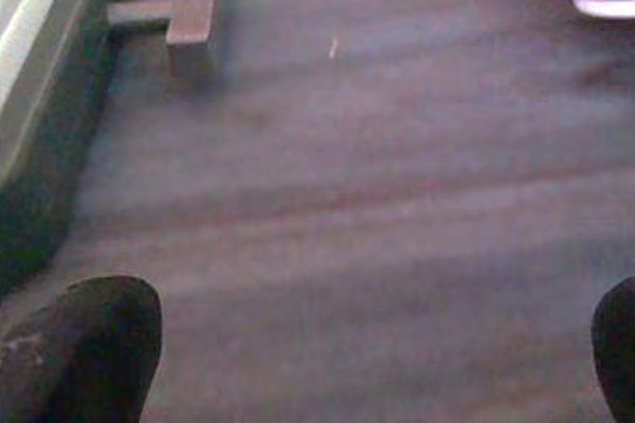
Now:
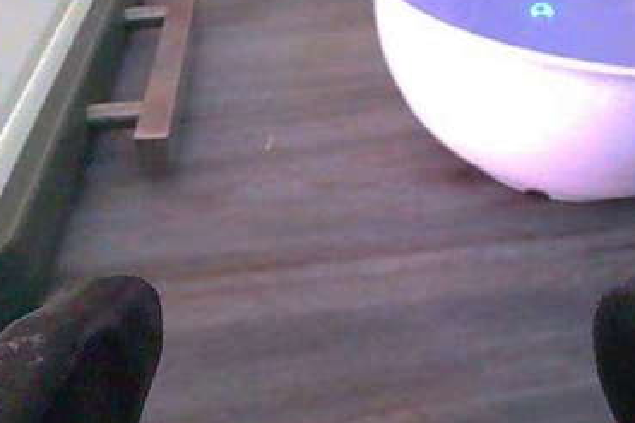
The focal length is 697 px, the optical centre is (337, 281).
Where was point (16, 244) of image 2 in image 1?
[17, 180]
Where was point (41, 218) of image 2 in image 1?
[53, 146]
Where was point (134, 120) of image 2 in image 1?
[165, 23]
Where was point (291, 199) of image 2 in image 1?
[367, 117]
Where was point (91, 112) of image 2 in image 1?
[112, 14]
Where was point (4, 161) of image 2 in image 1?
[4, 75]
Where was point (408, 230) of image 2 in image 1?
[522, 152]
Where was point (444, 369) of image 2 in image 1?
hidden
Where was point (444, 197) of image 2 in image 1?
[564, 110]
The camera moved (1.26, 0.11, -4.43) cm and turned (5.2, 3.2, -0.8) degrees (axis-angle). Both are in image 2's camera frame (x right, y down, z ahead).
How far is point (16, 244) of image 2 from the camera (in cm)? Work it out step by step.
In image 1: (17, 180)
Lens distortion: small
Corrected for the turn = (17, 180) rotated by (-5.2, -3.2, 0.8) degrees = (-27, 237)
Parallax in x = -27 - 16 = -43 px
Pixels from centre = -27 - 337 = -364 px
Depth = (focal length * move right - pixels from centre * move ahead) / parallax = (697 * 1.26 - (-364) * (-4.43)) / (-43) = (878.22 - 1612.52) / (-43) = -734.3 / (-43) = 17.1 cm
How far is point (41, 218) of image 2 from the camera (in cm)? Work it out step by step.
In image 1: (53, 146)
Lens distortion: small
Corrected for the turn = (53, 146) rotated by (-5.2, -3.2, 0.8) degrees = (12, 204)
Parallax in x = 12 - 41 = -29 px
Pixels from centre = 12 - 337 = -325 px
Depth = (focal length * move right - pixels from centre * move ahead) / parallax = (697 * 1.26 - (-325) * (-4.43)) / (-29) = (878.22 - 1439.75) / (-29) = -561.53 / (-29) = 19.4 cm
